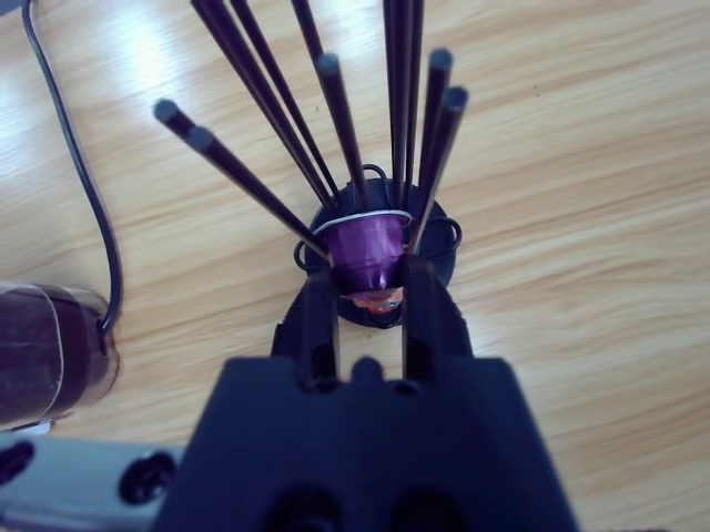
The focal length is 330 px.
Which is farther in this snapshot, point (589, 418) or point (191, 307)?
point (191, 307)

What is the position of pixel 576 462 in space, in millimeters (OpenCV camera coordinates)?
(143, 122, 221)

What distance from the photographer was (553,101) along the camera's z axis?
0.252 metres

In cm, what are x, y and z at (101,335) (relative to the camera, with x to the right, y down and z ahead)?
(-19.9, 4.0, 24.8)

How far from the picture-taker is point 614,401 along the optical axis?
0.733 feet

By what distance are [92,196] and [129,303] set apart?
0.312 feet

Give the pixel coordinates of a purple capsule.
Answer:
(368,251)

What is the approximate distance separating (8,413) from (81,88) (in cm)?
28.0

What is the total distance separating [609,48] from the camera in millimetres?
253

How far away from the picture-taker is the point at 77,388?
0.739 ft

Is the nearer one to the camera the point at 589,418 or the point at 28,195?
the point at 589,418

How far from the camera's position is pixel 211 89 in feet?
0.912

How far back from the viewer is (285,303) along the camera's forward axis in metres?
0.251

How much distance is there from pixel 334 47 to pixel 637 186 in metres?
0.260

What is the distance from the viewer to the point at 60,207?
278 mm

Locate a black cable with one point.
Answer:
[84, 185]

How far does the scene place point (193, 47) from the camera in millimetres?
284

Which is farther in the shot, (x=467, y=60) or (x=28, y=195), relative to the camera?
(x=28, y=195)

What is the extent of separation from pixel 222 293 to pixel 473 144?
0.225 metres
